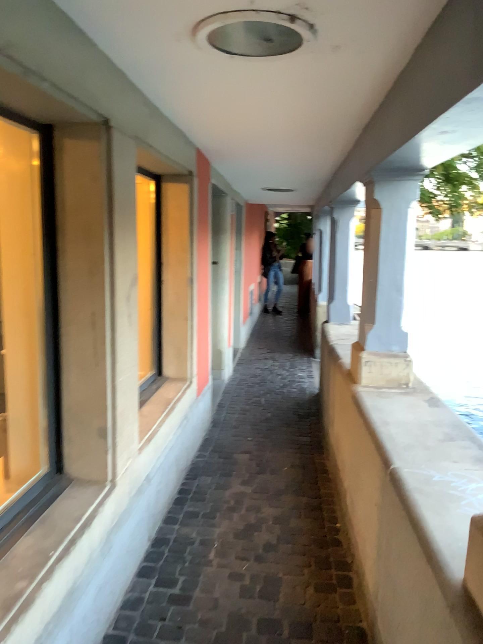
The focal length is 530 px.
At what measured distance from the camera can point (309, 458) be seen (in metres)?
3.66

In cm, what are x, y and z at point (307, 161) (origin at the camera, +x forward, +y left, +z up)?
(413, -51, 119)

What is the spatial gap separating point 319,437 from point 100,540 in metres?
2.41

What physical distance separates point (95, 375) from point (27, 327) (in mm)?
332

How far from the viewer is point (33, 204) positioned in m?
2.05

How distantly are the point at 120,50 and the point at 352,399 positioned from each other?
6.42ft

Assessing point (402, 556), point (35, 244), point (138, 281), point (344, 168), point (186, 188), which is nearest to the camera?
point (402, 556)

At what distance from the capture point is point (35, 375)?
2.14m

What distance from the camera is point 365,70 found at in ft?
6.61

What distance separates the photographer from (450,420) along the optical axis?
88.7 inches

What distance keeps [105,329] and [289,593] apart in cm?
133

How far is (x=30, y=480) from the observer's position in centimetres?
201

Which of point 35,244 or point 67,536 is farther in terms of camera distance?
point 35,244

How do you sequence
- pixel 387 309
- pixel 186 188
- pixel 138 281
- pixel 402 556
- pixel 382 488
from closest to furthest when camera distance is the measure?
pixel 402 556
pixel 382 488
pixel 387 309
pixel 138 281
pixel 186 188

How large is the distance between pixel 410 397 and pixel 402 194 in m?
1.01

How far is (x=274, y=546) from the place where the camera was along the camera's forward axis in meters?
2.56

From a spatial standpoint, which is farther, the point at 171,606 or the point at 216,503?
the point at 216,503

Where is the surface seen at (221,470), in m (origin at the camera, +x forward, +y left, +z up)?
(3.37, 0.12, -0.98)

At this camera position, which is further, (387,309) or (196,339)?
(196,339)

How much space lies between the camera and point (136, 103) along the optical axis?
2.20 metres

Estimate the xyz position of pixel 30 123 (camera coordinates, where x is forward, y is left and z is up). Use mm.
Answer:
(1890, 744, 678)

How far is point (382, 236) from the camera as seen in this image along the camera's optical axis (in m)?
2.81

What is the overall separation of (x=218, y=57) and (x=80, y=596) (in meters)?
1.90
